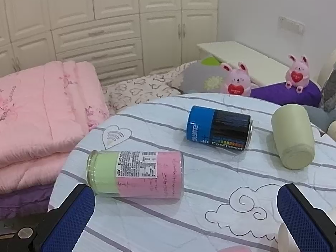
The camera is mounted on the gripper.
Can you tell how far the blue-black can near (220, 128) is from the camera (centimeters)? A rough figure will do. 37
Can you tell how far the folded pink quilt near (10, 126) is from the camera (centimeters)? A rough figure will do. 68
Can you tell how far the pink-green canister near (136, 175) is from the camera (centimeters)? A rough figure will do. 27
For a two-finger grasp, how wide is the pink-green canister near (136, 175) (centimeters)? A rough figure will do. 6
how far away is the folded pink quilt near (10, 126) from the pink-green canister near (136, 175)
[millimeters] 755
